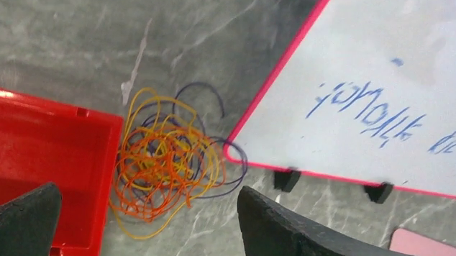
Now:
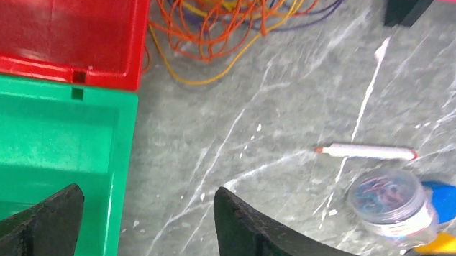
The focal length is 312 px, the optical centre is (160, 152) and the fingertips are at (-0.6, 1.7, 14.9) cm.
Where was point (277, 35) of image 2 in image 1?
[202, 198]
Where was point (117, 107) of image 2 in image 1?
out of view
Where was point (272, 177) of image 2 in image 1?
out of view
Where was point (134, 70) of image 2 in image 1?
[96, 244]
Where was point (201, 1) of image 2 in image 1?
[145, 178]
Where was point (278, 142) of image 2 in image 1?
out of view
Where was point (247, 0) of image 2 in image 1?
[179, 175]
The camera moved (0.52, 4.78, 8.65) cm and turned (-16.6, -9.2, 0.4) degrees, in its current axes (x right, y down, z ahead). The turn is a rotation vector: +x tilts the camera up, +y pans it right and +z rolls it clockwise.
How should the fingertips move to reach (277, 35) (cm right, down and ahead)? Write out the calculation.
In image 1: (202, 198)
Lens distortion: small
Corrected for the turn = (202, 198) rotated by (16.6, 9.2, -0.4) degrees = (255, 106)
Shift in y = 106 - 35 = 71 px
Pixels from centre = 106 - 152 = -46 px
Depth = (focal length · move down - pixels from centre · move ahead) / shift = (312 · 4.78 - (-46) · 8.65) / 71 = (1491.36 - (-397.9)) / 71 = 1889.26 / 71 = 26.6 cm
Right of the camera = (x - centre x) · depth / focal length = (277 - 160) · 26.6 / 312 = 10.0 cm
Down from the camera = (y - centre y) · depth / focal length = (35 - 152) · 26.6 / 312 = -10.0 cm
Offset = (right, down, depth) - fingertips = (10.0, -10.0, 26.6) - (-0.6, 1.7, 14.9) = (10.6, -11.7, 11.7) cm
Is that point where the fingertips would close? no
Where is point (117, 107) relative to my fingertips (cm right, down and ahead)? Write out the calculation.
In image 1: out of view, so can't triangulate
Depth by eye ≈ 18.4 cm
Right of the camera = (x - centre x) · depth / focal length = (117 - 160) · 18.4 / 312 = -2.5 cm
Down from the camera = (y - centre y) · depth / focal length = (107 - 152) · 18.4 / 312 = -2.7 cm
Offset = (right, down, depth) - fingertips = (-2.5, -2.7, 18.4) - (-0.6, 1.7, 14.9) = (-1.9, -4.4, 3.5) cm
Is that point where the fingertips would close? no
